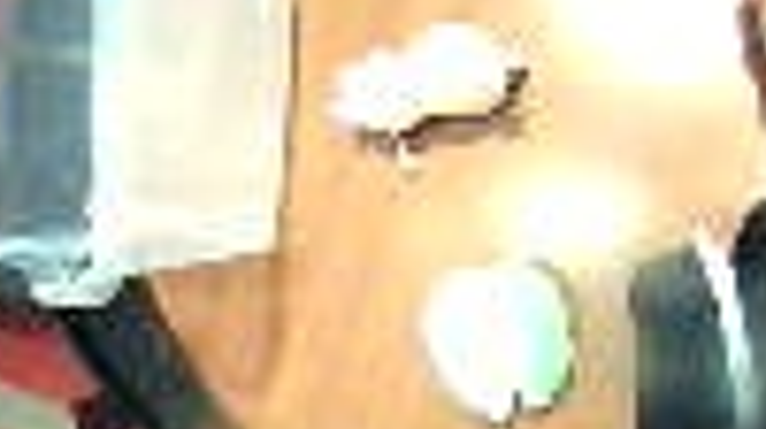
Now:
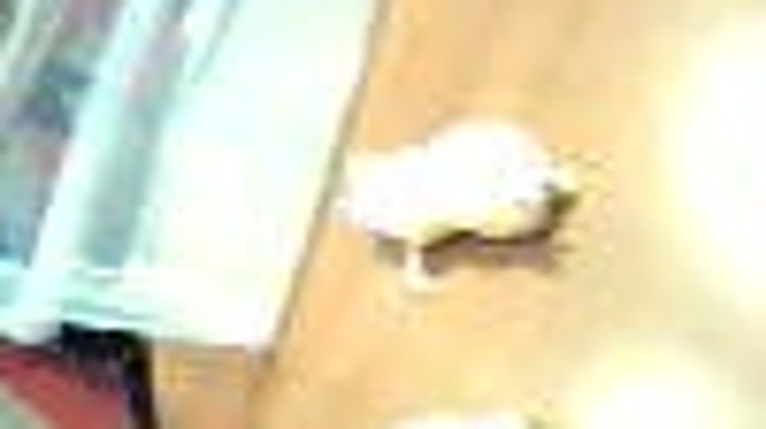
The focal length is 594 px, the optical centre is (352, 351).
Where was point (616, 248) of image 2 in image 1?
[572, 108]
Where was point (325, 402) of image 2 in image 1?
[341, 285]
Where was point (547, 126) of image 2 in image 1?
[488, 12]
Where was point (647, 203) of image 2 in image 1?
[592, 67]
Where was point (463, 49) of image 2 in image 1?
out of view
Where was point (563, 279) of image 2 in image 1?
[531, 141]
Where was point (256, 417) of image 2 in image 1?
[279, 313]
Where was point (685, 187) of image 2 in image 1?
[618, 52]
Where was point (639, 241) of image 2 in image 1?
[591, 99]
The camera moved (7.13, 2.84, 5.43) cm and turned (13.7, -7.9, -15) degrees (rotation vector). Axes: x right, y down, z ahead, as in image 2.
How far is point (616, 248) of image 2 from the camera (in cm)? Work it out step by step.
Same point in image 1: (572, 108)
Lens distortion: too large to triangulate
Estimated depth ≈ 27.8 cm
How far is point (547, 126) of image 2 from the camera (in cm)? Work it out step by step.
Same point in image 1: (488, 12)
Lens distortion: too large to triangulate
Estimated depth ≈ 31.1 cm
